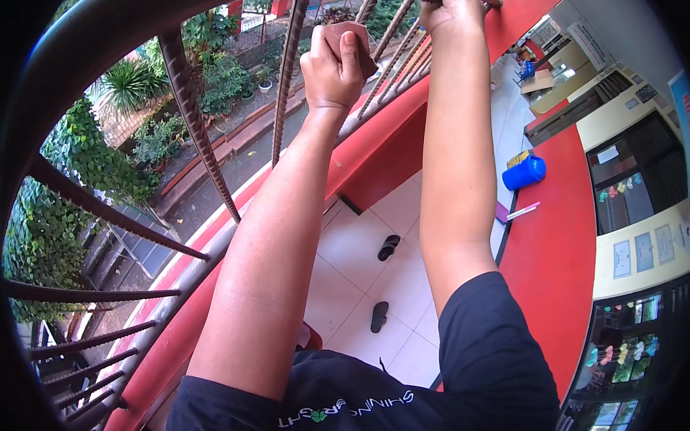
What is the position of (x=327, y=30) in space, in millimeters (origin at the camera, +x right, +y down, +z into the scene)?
(-23, -217, 209)

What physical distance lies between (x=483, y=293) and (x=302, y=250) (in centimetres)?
18.0

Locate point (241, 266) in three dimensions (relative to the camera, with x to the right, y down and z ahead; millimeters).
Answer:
(-87, 43, 180)

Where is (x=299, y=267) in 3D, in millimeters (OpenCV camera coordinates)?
(-43, 49, 211)

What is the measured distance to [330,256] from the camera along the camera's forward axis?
1.851 metres

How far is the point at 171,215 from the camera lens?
4676mm

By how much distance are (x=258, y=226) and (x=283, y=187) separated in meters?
0.047

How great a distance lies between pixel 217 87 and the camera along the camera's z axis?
4.070 meters

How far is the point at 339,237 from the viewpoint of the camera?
1893 millimetres

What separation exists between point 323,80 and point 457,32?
0.548 ft

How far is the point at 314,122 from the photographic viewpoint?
265mm

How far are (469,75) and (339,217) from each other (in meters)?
1.772

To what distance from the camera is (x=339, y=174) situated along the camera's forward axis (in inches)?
24.61

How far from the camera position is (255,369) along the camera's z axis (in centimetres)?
13.8

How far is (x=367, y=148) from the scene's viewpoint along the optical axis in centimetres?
67.6

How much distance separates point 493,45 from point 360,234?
1.618m

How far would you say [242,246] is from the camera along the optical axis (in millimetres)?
187

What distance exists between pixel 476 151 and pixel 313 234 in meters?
0.183
